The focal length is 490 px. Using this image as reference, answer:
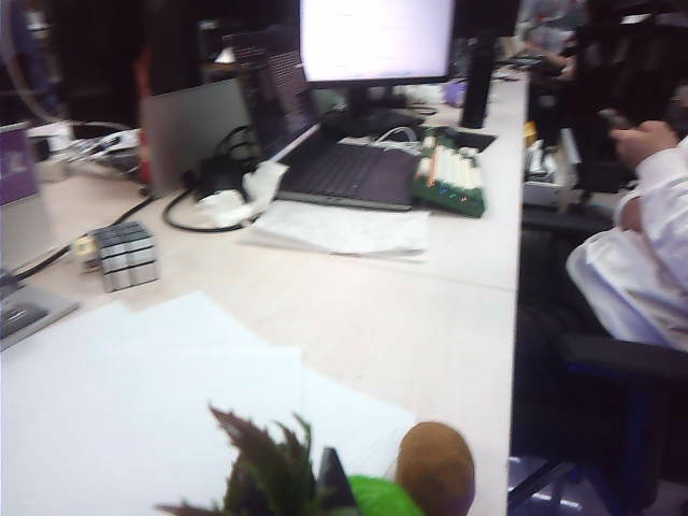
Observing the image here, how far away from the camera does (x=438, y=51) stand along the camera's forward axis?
4.699 feet

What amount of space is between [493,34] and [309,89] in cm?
58.2

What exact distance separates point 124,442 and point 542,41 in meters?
3.997

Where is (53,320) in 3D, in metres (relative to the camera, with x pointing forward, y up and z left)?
(0.508, -0.064, 0.310)

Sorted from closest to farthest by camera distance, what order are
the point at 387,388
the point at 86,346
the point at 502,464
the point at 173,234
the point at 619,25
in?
the point at 502,464
the point at 387,388
the point at 86,346
the point at 173,234
the point at 619,25

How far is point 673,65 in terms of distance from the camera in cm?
180.1

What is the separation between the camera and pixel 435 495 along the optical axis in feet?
0.962

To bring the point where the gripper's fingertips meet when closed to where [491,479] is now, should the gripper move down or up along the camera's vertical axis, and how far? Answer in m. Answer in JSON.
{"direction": "down", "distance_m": 0.122}

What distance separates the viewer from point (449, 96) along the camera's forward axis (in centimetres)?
174.5

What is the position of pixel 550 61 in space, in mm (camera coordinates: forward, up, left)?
(3104, 1249, -1250)

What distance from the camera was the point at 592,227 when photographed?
3.728ft

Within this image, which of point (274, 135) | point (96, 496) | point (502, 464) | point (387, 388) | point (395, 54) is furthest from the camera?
point (395, 54)

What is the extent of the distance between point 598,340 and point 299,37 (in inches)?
33.37

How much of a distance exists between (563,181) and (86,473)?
4.180 ft

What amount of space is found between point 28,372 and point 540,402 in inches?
29.63

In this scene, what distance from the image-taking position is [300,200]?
833mm

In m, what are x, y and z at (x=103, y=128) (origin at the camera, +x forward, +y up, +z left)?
(0.915, 0.244, 0.465)

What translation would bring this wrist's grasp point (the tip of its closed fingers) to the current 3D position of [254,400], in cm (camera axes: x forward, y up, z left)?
(32.1, -8.2, 7.5)

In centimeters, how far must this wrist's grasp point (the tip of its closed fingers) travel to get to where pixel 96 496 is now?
31.3

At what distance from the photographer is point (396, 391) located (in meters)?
0.433

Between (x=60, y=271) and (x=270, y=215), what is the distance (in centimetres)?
29.6

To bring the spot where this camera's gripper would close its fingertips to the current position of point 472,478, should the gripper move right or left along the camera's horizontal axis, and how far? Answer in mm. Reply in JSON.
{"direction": "right", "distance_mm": 84}

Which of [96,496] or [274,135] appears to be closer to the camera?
[96,496]

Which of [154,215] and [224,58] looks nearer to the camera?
[154,215]

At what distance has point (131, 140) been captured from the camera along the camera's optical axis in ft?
3.317

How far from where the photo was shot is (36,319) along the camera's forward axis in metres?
0.502

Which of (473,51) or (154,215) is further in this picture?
(473,51)
